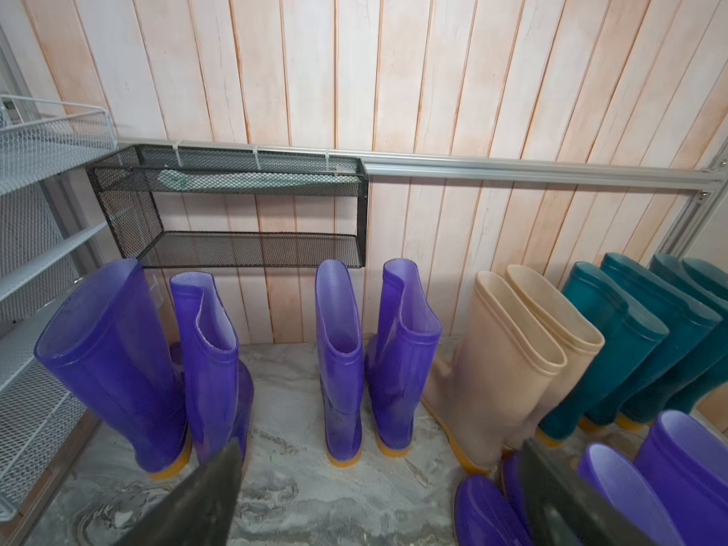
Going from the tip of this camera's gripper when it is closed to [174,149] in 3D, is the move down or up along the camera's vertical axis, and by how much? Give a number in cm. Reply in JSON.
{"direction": "up", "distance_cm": 21.4}

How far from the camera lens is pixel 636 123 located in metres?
0.541

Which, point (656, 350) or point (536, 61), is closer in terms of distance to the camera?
point (656, 350)

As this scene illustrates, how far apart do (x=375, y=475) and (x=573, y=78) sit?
68.6cm

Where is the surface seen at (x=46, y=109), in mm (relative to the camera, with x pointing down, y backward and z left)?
(-206, -440, 427)

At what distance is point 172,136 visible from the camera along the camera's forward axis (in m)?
0.484

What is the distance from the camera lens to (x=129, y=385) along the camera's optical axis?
0.356 metres

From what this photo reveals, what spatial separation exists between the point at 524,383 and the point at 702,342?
0.302 metres

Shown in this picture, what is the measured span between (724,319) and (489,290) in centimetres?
31.6

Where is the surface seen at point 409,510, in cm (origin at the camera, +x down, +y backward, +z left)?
(31.5, -42.3, -6.6)

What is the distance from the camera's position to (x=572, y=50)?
1.582 ft

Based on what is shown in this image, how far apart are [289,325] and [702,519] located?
640mm

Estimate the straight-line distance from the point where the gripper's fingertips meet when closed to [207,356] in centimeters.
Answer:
26.6

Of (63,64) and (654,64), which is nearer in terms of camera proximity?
(63,64)

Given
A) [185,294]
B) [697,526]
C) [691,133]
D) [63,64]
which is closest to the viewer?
[697,526]

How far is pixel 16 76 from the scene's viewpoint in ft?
1.380

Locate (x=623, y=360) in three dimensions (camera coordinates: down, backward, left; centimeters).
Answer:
(10.6, -37.6, -33.8)

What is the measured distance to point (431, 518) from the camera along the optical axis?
41.5cm

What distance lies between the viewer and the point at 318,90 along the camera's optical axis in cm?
47.4

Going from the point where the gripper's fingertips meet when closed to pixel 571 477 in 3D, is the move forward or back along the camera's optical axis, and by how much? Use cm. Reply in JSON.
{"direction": "back", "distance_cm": 2.4}

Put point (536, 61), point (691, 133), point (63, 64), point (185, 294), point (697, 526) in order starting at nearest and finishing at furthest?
point (697, 526)
point (185, 294)
point (63, 64)
point (536, 61)
point (691, 133)

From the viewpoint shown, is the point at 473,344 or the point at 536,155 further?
the point at 536,155

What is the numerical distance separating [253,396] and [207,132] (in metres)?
0.421

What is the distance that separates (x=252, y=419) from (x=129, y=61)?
52.7 cm

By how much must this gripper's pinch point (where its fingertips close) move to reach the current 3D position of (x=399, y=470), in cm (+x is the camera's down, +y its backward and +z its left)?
(23.6, -37.3, -5.1)

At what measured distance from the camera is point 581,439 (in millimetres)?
505

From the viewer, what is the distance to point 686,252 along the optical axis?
636 mm
